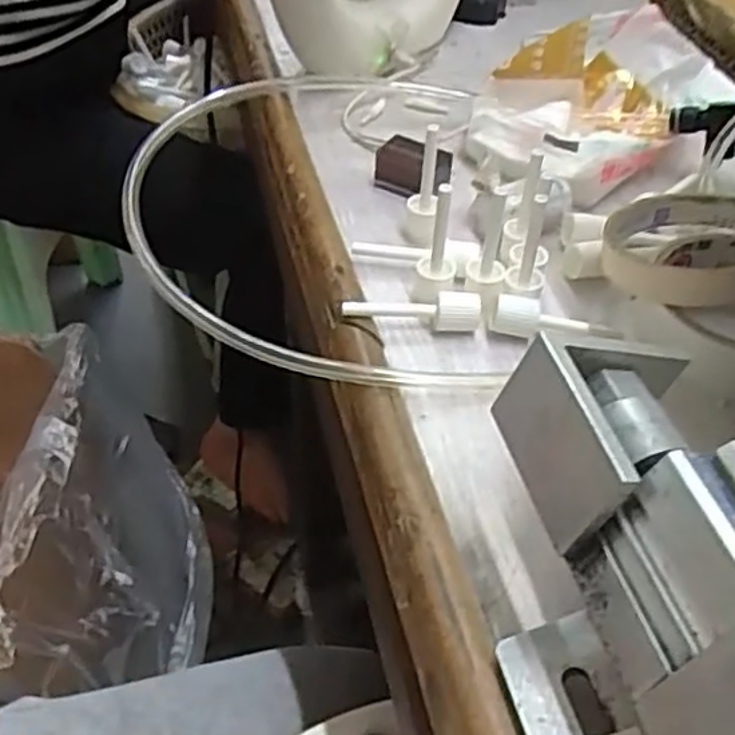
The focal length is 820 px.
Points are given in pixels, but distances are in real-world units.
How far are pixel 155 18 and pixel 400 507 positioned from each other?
3.017 feet

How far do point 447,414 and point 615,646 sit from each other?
0.15 meters

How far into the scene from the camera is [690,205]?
41.7 cm

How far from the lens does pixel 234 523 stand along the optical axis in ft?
3.51

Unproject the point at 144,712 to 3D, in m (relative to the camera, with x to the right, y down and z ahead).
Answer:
(-0.117, 0.182, 0.425)

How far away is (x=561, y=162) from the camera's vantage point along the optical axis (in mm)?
458

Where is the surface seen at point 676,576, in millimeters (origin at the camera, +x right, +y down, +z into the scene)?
(80, 54, 209)

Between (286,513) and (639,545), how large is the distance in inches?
34.40

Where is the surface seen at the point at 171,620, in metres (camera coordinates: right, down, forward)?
(-0.181, 0.235, 0.749)

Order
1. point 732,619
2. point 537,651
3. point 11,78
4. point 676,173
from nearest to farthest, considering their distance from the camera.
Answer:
1. point 732,619
2. point 537,651
3. point 676,173
4. point 11,78

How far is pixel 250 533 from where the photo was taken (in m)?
1.06

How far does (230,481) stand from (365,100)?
661 mm

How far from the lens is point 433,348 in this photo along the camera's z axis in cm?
39.2

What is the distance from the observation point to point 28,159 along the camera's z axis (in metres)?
0.82

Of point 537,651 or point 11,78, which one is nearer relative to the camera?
point 537,651

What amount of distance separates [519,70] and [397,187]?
0.376ft

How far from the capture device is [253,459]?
106.6cm

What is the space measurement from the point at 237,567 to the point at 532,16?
2.377 ft

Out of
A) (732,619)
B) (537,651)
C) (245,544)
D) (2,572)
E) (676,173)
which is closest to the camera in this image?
(732,619)

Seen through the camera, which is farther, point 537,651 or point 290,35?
point 290,35

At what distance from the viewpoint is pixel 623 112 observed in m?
0.50

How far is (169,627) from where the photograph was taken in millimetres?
749

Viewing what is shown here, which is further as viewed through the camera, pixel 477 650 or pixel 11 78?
pixel 11 78
